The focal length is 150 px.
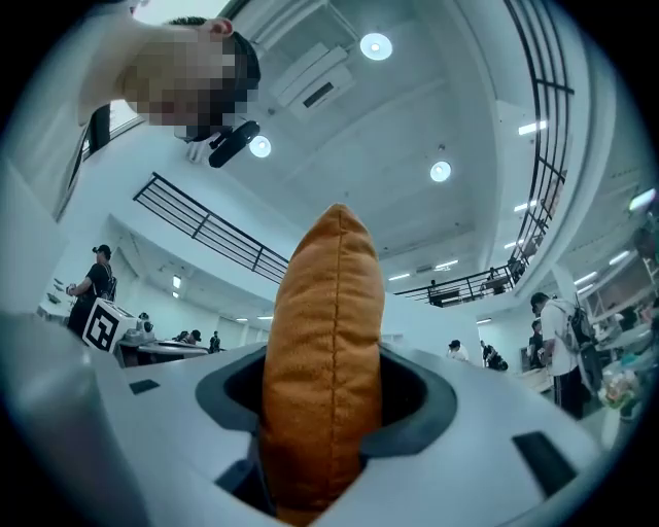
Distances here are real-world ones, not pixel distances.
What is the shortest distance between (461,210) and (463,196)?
651mm

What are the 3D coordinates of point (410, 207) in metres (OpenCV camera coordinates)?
(3.012, -2.123, 4.953)

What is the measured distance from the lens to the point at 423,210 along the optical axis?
4930 mm

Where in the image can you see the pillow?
(324, 350)

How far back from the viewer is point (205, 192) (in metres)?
3.278

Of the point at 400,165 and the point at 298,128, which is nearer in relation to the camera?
the point at 298,128

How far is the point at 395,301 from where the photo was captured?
3.958 m

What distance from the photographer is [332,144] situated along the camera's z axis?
142.06 inches

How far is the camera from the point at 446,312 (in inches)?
122.86

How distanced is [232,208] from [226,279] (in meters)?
2.113

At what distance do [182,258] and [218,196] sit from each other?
2144 millimetres

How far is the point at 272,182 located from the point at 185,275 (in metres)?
3.814

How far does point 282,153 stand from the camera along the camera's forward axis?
389.0 centimetres

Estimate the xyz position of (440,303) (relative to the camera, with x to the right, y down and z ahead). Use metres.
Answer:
(4.081, 1.285, 4.761)

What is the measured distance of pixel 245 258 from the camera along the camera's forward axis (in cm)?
360.9

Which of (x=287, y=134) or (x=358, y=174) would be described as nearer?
(x=287, y=134)

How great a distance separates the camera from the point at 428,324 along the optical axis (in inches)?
125.60

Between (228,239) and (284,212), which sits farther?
(284,212)
